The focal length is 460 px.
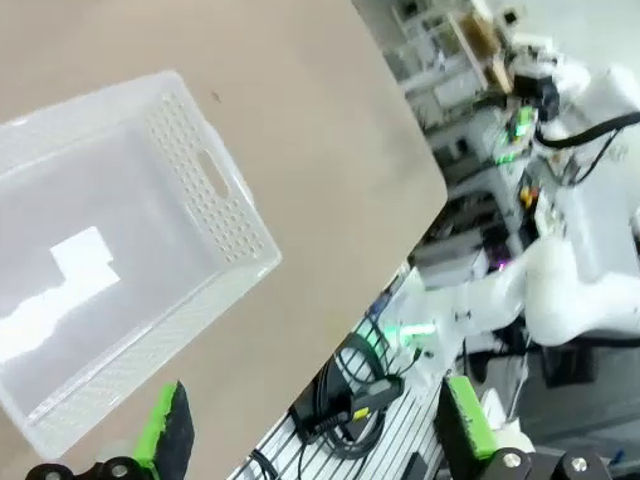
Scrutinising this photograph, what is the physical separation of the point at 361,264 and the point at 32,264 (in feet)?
1.500

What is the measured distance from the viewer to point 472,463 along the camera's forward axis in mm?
102

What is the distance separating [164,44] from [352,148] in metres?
0.357

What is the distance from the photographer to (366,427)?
784 mm

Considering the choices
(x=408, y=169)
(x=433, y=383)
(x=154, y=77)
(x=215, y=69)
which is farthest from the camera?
(x=433, y=383)

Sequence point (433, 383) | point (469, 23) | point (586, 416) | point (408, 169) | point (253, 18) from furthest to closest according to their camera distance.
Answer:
1. point (586, 416)
2. point (469, 23)
3. point (433, 383)
4. point (408, 169)
5. point (253, 18)

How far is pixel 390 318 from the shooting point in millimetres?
948

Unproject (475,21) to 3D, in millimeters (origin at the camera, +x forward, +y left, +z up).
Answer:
(2051, -798, 1110)

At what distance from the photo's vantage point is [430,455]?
936 millimetres

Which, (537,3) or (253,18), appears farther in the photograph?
(537,3)

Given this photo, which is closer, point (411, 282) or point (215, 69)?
point (215, 69)

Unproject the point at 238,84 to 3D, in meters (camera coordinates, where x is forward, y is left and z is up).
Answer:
(0.570, 0.106, 0.205)

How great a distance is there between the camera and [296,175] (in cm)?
60.8

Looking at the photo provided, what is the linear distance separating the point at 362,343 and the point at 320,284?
0.317 m

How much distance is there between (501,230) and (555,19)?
3018 millimetres

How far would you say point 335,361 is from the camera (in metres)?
0.772

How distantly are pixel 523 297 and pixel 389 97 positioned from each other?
490mm

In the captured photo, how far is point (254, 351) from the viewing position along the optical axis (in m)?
0.474

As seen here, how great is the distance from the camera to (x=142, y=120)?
0.434 m

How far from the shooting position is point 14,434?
0.879 ft

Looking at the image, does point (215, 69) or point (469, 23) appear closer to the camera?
point (215, 69)

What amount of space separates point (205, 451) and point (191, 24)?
0.505m

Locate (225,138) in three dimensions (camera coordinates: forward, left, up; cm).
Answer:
(52.7, 11.2, 12.1)
